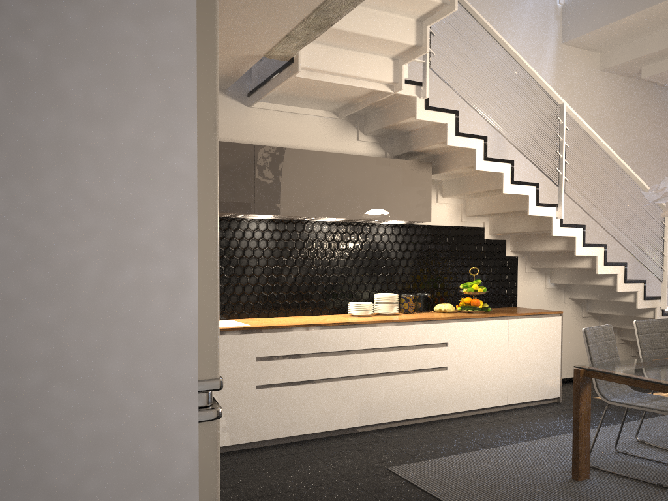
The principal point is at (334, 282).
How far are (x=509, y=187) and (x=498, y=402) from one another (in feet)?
6.31

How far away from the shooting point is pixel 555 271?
623cm

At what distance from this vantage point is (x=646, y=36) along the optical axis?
239 inches

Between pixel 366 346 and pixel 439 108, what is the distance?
1932 mm

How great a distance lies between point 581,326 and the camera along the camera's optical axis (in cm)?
658

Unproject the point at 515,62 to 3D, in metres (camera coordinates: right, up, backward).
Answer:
(1.49, 1.80, -4.75)

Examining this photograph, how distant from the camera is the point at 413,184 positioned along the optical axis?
503 centimetres

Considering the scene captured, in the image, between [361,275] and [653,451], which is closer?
[653,451]

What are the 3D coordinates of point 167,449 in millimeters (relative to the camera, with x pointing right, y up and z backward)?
(-138, -139, -480)

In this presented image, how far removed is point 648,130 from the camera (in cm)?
702

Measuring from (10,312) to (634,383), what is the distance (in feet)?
11.4

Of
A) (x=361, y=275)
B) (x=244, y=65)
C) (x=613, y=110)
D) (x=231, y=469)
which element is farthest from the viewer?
(x=613, y=110)

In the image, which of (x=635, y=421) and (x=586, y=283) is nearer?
(x=635, y=421)

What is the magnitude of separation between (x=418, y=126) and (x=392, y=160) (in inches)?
13.9

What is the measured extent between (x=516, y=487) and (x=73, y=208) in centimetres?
352

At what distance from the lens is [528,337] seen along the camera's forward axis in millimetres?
5370

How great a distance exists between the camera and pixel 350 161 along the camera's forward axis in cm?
474

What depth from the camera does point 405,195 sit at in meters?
5.00

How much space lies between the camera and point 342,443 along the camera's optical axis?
14.2 feet

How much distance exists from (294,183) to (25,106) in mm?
4145

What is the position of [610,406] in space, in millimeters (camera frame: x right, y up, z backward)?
(2604, -1173, -5444)

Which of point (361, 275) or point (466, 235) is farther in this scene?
point (466, 235)

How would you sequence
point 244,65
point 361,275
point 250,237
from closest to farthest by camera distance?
point 244,65 < point 250,237 < point 361,275
